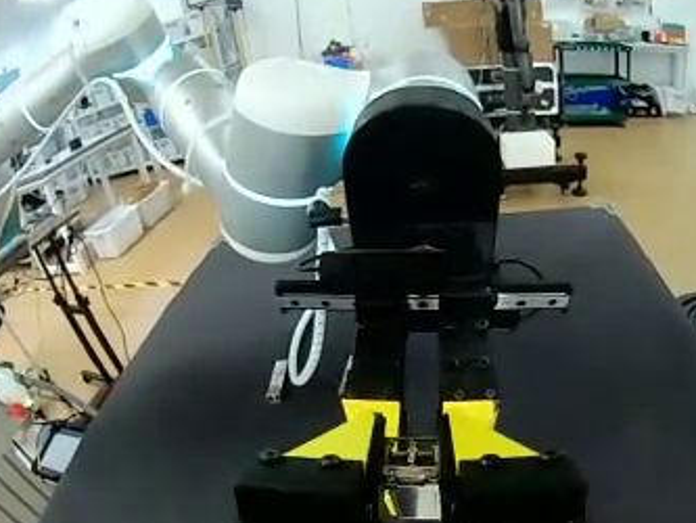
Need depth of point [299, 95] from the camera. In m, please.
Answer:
0.319m
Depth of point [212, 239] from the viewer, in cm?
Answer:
269.2cm
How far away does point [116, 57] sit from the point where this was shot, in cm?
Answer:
49.2cm
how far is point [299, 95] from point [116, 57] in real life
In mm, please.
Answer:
363mm
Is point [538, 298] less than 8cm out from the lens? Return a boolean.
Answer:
False
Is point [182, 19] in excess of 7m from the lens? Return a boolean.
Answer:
False
